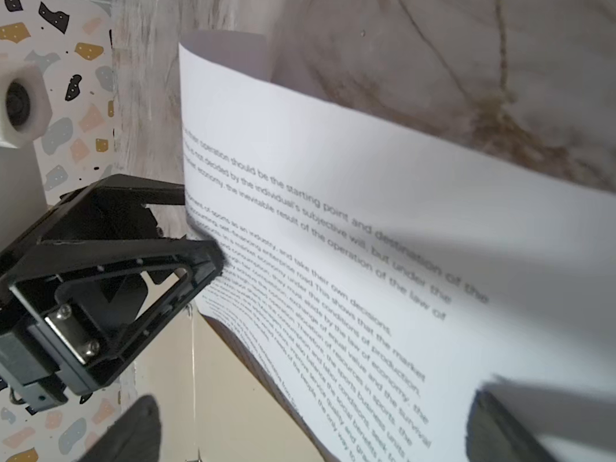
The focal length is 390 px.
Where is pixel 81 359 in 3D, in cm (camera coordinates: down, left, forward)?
(5.1, 9.7, 17.6)

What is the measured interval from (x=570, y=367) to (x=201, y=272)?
14.1 cm

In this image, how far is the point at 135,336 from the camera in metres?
0.18

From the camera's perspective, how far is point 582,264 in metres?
0.08

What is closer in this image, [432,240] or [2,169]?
[432,240]

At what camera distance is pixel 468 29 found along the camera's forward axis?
0.10 meters

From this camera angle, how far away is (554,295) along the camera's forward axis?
0.08 meters

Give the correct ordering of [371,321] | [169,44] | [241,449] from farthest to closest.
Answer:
1. [169,44]
2. [241,449]
3. [371,321]

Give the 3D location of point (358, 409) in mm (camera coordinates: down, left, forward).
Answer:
(58, -18, 144)

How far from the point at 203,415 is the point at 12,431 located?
60.9 centimetres

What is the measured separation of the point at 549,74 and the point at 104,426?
0.90m

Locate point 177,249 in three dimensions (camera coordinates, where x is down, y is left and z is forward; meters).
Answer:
(0.007, 0.057, 0.173)

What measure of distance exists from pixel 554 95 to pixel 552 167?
0.047ft

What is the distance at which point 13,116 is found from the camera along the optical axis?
6.41 inches

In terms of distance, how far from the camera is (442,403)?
11.1 centimetres

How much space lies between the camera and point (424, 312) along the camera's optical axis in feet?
0.37

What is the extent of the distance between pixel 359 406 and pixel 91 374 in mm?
118

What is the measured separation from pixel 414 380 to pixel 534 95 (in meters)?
0.08

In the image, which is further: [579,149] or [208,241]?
[208,241]

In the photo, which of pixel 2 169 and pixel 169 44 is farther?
pixel 169 44

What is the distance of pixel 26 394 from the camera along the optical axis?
0.18 metres

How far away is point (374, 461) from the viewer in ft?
0.46

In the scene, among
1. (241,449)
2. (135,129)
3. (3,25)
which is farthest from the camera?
(3,25)
